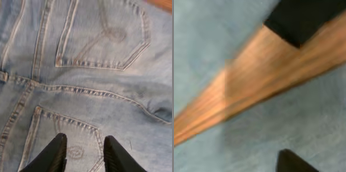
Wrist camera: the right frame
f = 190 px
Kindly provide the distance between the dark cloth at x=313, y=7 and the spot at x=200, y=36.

9.2 cm

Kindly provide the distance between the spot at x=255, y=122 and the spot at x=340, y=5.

11.5 cm

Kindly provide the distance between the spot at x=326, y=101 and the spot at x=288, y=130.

4.1 cm

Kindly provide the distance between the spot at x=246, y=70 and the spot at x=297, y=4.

6.4 cm

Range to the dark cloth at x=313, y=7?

15.4 cm

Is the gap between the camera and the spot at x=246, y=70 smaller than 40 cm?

yes

